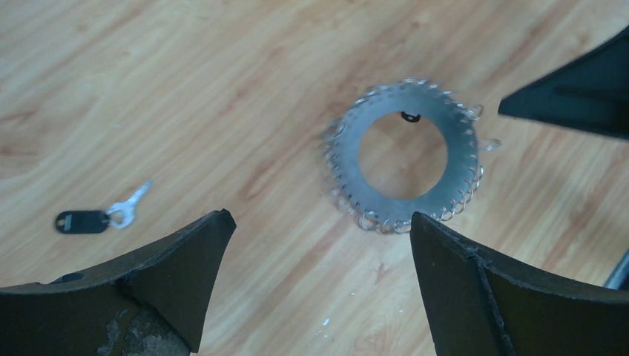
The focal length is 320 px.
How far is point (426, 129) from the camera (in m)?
0.365
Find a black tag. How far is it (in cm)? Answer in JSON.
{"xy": [84, 222], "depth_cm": 30.0}
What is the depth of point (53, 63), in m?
0.322
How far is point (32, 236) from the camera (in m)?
0.295
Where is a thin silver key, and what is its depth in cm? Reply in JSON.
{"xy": [123, 208], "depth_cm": 30.9}
